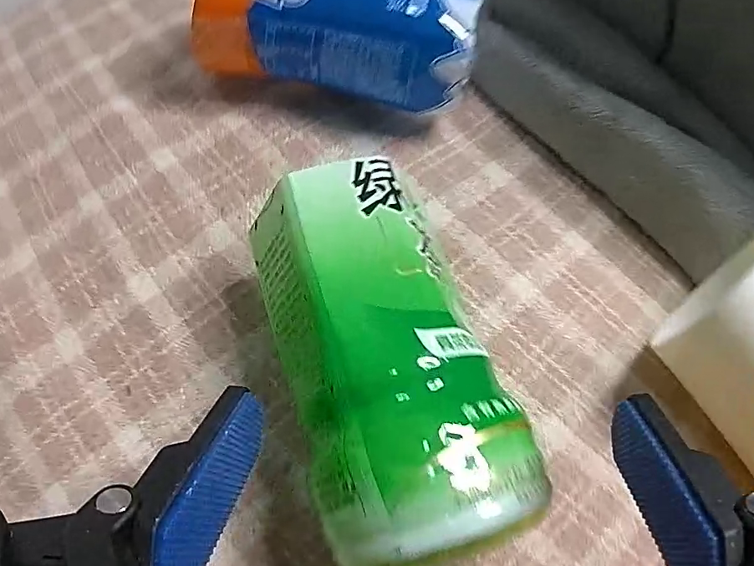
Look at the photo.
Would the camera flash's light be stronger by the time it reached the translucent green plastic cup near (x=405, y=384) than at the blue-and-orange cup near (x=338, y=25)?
Yes.
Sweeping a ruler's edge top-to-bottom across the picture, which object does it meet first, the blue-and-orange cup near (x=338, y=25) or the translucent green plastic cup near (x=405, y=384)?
The blue-and-orange cup.
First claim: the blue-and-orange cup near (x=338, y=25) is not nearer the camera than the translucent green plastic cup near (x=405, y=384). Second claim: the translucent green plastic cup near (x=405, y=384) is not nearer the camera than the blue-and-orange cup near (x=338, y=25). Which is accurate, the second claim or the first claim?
The first claim.
